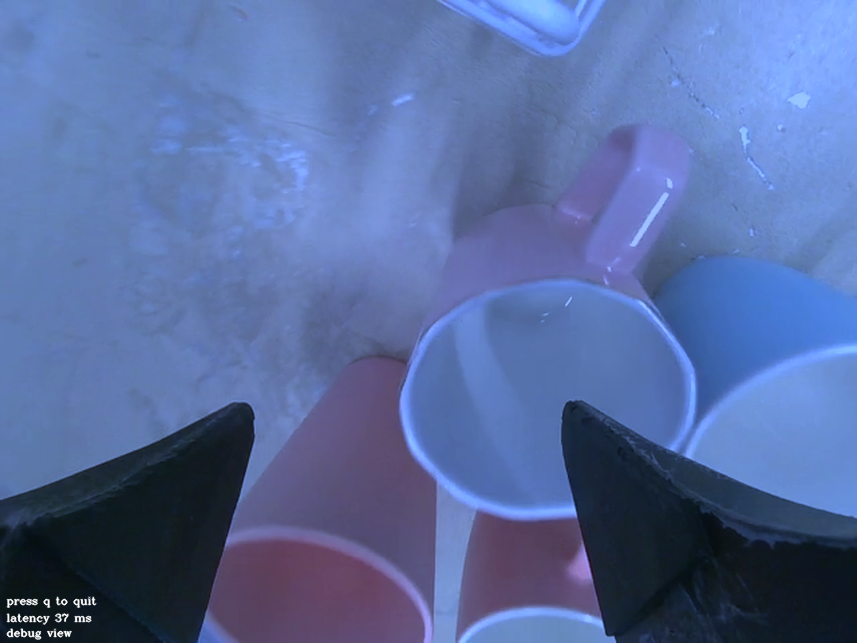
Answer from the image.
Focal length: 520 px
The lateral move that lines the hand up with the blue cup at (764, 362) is 10.2 centimetres to the right.
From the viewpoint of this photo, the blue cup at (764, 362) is 14.7 centimetres away.
